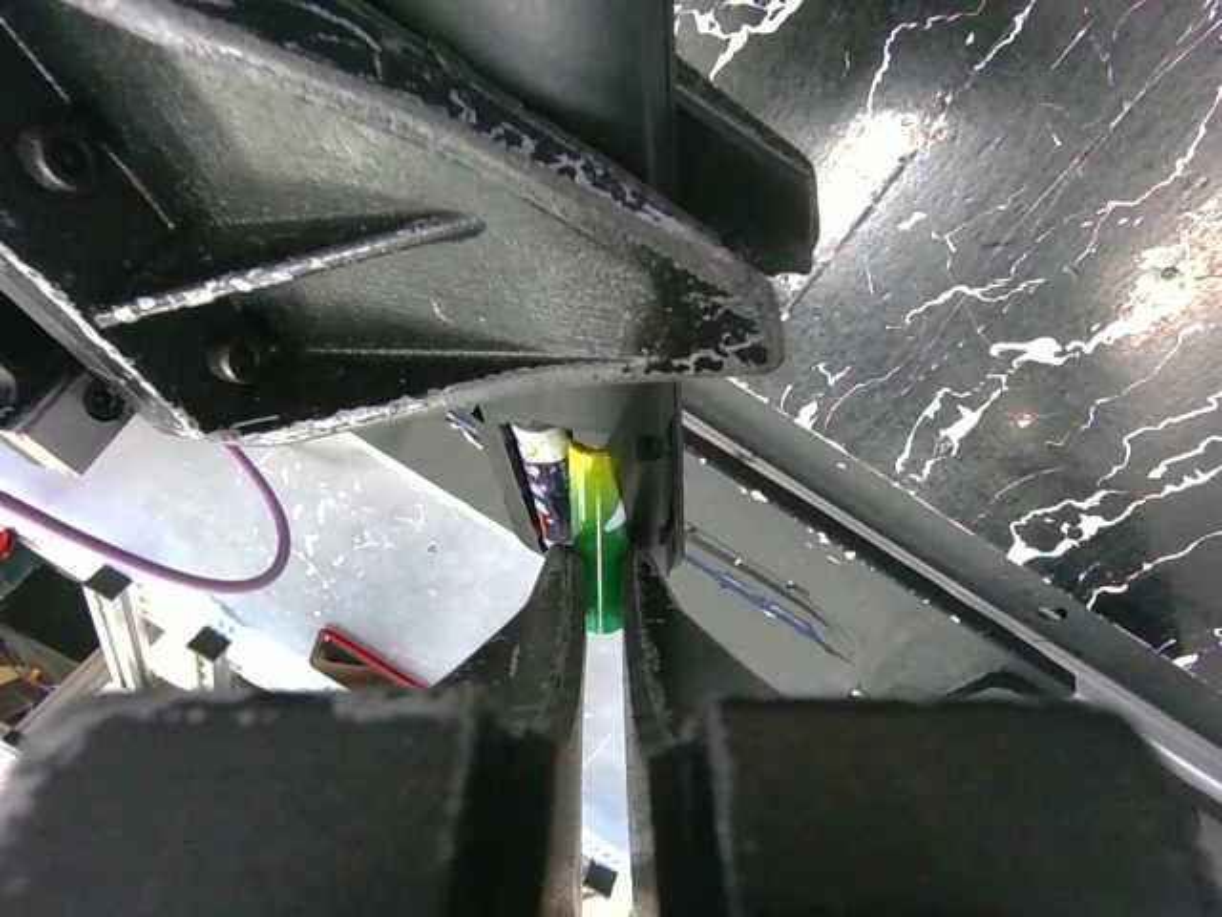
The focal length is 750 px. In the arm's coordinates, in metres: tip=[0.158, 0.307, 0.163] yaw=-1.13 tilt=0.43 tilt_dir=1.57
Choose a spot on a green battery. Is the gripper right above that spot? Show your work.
Green battery: at (600, 520)
Where the gripper would land: (781, 257)
Offset right in the picture: about 0.000 m
Offset up in the picture: about 0.017 m (measured in the arm's xy plane; from this camera angle, the point appears below the landing spot)
Picture right, in the arm's axes = (cos(yaw), sin(yaw)) = (cos(-1.13), sin(-1.13)) = (0.427, -0.904)
Picture up, in the arm's axes = (-sin(yaw), cos(yaw)) = (0.904, 0.427)
Move = offset right * picture right + offset up * picture up = 0.000 * (0.427, -0.904) + 0.017 * (0.904, 0.427) = (0.015, 0.007) m
Goal = tip + move = (0.158, 0.307) + (0.015, 0.007) = (0.173, 0.314) m
Length of the move = sqrt(0.015^2 + 0.007^2) = 0.017 m
Lined up (within 0.02 m)? 0.017 < 0.02, so yes
